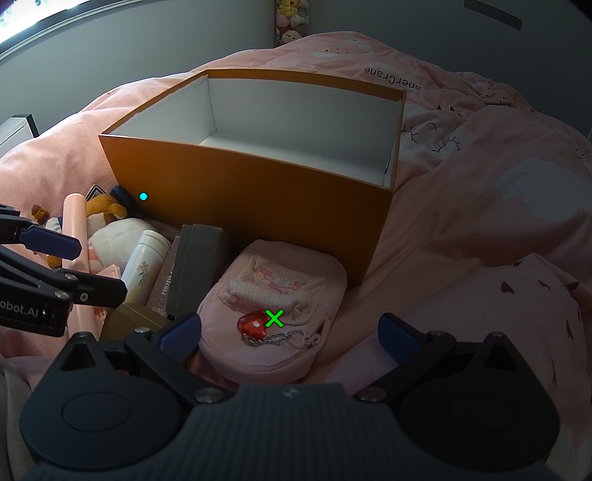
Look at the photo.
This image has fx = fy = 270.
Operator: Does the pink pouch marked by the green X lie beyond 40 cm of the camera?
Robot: no
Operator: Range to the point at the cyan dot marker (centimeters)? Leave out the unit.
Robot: 27.7
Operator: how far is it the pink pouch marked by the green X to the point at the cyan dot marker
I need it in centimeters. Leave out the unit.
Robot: 21.2
